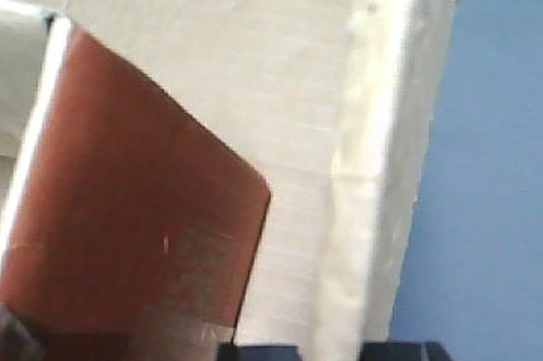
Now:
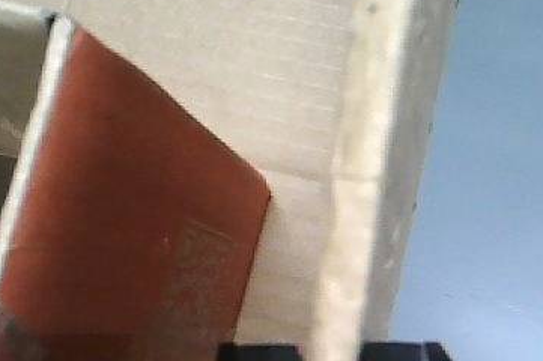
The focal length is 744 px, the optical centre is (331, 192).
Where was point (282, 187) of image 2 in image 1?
[282, 186]
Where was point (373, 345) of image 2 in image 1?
on the gripper
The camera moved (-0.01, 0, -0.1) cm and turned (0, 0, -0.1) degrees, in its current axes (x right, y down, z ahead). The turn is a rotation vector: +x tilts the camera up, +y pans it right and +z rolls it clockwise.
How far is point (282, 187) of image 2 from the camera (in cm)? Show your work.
In image 1: (282, 186)
Lens distortion: small
Without the rotation = (282, 186) rotated by (0, 0, 0.1) degrees = (282, 186)
Parallax in y = 186 - 187 = -1 px, too small to triangulate
Depth by eye ≈ 28.4 cm
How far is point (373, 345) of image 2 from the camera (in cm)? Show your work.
In image 1: it moves with the camera, so can't triangulate
Depth by eye ≈ 10.7 cm
